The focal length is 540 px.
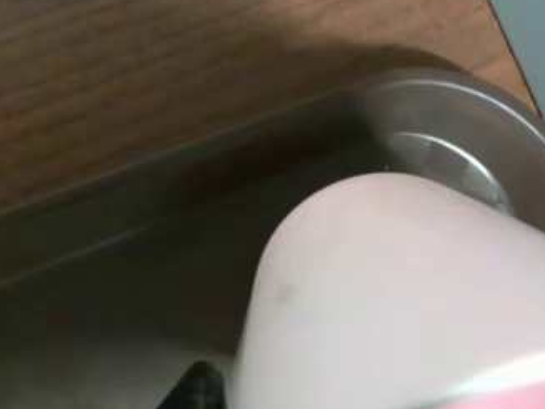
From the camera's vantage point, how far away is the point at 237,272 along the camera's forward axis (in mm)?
136

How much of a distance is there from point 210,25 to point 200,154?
0.036m

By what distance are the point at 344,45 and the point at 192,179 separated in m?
0.057

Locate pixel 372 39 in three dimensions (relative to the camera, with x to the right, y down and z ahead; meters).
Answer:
(0.028, -0.047, 0.154)

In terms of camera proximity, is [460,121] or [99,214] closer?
[99,214]

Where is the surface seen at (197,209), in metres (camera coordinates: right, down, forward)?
(-0.019, 0.001, 0.136)

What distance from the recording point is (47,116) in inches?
5.17

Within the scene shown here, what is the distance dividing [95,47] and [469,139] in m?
0.104

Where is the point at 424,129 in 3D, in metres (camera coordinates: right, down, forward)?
(0.042, -0.021, 0.151)

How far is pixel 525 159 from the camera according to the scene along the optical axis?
0.156 metres

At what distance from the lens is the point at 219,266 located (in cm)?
13.5

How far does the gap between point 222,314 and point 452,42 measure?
10.3cm

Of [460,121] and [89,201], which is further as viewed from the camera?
[460,121]

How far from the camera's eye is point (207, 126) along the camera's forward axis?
0.139 meters

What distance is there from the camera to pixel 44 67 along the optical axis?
0.133 m

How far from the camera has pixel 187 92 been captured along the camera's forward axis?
0.140 m

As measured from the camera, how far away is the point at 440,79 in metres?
0.153

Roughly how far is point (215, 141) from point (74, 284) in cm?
4.9

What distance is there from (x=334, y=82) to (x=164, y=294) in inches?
2.86

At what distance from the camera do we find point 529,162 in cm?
15.6
